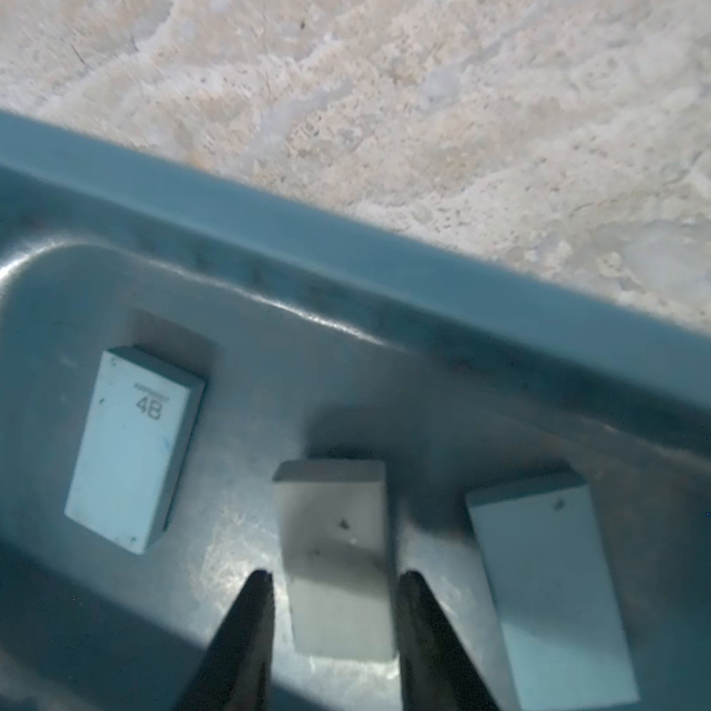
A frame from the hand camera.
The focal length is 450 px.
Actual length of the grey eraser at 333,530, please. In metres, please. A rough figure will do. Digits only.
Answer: 0.04
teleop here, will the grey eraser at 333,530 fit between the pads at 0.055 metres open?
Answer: yes
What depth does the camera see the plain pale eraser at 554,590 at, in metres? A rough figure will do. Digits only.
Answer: 0.09
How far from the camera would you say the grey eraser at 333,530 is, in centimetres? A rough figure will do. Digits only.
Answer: 10
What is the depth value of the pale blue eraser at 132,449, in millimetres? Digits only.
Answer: 110
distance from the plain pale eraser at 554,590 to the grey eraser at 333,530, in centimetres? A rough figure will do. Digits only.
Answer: 5
